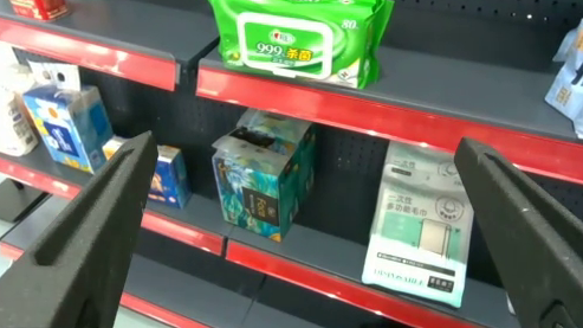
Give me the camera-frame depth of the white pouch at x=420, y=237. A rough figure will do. Approx. 28 in.
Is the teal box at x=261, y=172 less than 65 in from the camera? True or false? True.
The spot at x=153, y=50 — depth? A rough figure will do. Approx. 21 in.
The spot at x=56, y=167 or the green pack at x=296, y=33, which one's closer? The green pack at x=296, y=33.
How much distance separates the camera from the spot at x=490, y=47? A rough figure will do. Approx. 22 in.
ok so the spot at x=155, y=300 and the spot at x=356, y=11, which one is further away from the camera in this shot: The spot at x=155, y=300.
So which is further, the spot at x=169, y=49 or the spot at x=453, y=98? The spot at x=169, y=49.
